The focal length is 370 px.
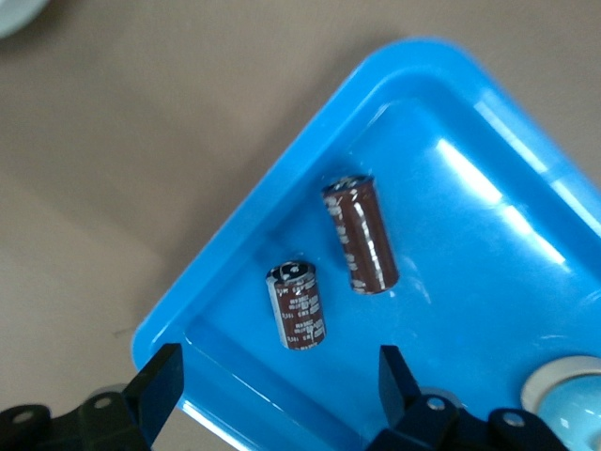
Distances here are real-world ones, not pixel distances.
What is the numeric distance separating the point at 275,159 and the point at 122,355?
0.625ft

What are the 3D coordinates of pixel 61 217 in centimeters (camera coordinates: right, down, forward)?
(-15.8, -0.8, 23.5)

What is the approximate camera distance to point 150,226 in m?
0.232

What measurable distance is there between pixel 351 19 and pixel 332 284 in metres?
0.149

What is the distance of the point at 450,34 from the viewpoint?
180 mm

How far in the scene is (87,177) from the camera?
224mm

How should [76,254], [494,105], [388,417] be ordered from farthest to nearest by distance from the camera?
1. [76,254]
2. [494,105]
3. [388,417]

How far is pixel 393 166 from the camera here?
20.2 centimetres

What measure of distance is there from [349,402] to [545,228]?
174 mm

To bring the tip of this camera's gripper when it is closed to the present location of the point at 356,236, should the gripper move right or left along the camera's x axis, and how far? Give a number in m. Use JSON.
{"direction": "right", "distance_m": 0.037}

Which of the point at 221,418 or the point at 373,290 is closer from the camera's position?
the point at 373,290

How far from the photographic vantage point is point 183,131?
0.685 feet

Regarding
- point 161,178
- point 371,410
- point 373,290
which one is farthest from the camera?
point 371,410

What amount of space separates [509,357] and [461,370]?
32 mm

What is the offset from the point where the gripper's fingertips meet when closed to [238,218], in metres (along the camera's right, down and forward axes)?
(-0.023, -0.068, 0.021)

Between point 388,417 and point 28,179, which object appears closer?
point 388,417

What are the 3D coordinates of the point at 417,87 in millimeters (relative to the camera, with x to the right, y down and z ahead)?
(54, -67, 173)

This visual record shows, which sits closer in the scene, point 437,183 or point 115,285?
point 437,183

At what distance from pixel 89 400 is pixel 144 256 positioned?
0.142m

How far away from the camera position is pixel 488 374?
9.67 inches

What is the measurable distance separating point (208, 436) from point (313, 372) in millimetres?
112

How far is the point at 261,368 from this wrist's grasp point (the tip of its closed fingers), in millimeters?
106

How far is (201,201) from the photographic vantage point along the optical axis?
22.2 cm

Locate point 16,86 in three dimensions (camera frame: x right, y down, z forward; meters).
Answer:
(-0.166, -0.082, 0.208)

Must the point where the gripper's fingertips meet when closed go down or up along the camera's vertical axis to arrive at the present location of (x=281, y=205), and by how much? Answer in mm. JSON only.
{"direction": "up", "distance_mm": 75}

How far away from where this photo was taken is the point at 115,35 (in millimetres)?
194

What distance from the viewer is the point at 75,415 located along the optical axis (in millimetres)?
105
